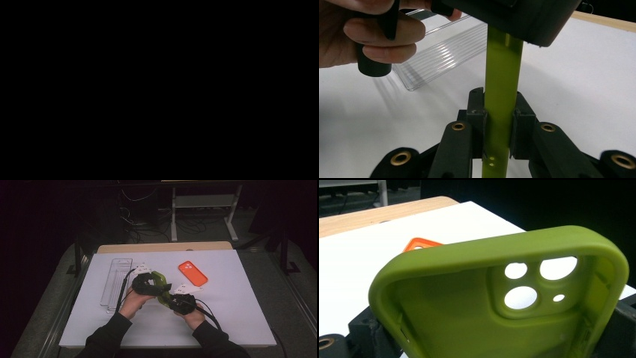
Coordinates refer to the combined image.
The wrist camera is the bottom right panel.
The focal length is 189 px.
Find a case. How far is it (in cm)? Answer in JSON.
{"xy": [500, 321], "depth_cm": 8.0}
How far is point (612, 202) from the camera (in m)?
0.669
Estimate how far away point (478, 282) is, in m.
0.070
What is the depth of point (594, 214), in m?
0.726
